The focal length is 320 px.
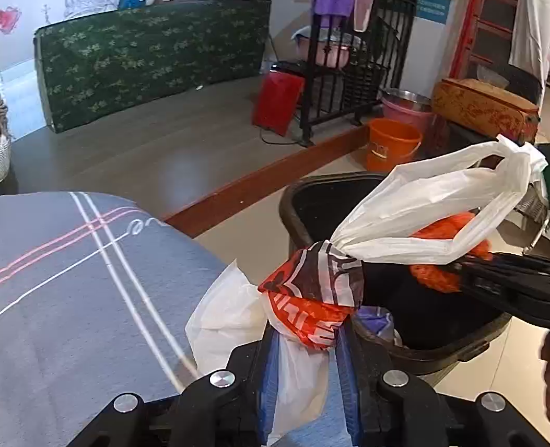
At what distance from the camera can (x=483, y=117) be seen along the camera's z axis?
115.4cm

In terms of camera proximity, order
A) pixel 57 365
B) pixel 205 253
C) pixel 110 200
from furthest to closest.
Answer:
pixel 110 200, pixel 205 253, pixel 57 365

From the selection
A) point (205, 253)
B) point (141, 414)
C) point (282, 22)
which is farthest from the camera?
point (282, 22)

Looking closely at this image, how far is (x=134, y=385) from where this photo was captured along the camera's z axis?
0.535 feet

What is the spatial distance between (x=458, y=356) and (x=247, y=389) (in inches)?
8.65

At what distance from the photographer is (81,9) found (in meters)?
1.627

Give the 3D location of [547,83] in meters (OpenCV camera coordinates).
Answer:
(1.479, -0.822, 1.175)

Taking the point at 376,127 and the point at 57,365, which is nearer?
the point at 57,365

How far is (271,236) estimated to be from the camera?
48.89 inches

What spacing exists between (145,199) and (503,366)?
4.632 feet

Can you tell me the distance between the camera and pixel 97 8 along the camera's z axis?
1.714 meters

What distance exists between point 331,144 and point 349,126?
0.242 meters

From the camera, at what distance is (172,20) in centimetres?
185.9

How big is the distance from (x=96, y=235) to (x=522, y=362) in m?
1.209

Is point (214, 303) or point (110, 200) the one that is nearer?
point (214, 303)

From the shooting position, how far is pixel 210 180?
1274 mm

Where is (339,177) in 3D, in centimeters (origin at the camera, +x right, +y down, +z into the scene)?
(9.0, -6.5, 44.0)

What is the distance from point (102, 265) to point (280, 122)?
148.5 cm

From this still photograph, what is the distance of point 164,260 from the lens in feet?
0.814

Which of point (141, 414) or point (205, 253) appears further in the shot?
point (205, 253)

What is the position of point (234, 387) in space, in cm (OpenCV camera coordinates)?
(-1.1, 4.1, 7.2)

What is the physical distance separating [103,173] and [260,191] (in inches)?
28.97

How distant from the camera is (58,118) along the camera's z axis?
1.648 meters
